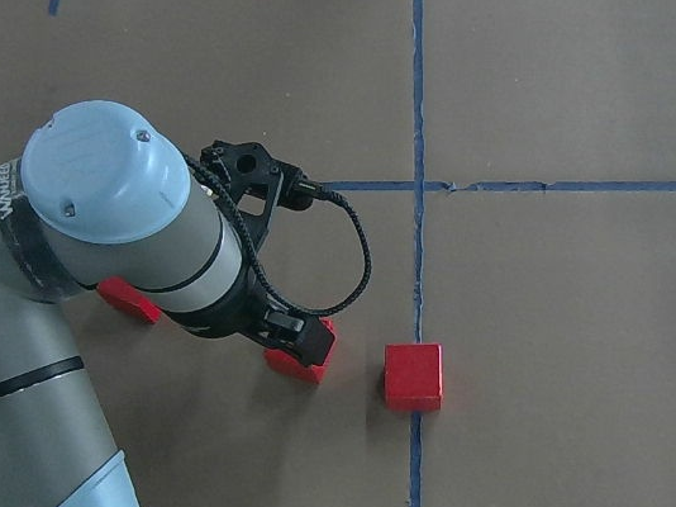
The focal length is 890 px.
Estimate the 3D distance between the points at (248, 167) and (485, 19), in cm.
44.2
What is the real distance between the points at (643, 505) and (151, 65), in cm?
67.0
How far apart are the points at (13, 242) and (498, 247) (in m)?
0.49
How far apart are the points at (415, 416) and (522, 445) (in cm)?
10.1
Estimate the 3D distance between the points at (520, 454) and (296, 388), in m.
0.22
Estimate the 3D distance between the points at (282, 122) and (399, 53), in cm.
14.6
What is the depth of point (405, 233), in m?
0.88
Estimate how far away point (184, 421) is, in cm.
81.3
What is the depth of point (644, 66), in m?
0.95
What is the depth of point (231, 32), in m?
0.96
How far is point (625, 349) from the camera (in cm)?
83.7
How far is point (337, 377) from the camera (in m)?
0.82
